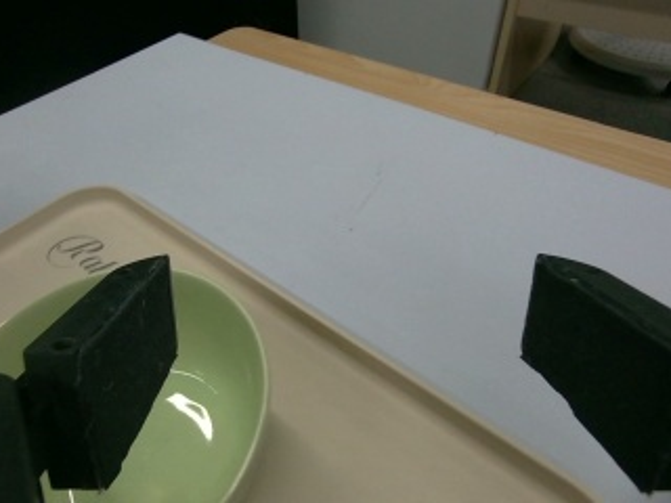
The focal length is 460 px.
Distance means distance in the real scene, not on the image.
[request] Please give distance of the point at column 61, row 24 from the point at column 500, row 101.
[reply] I get 818 millimeters.
[request] How far off is the point at column 61, row 24 from whoever took this picture?
[reply] 819 millimeters from the camera.
[request] Which object, the point at column 502, row 156 or the point at column 500, row 101, has more distance to the camera?
[reply] The point at column 500, row 101 is further.
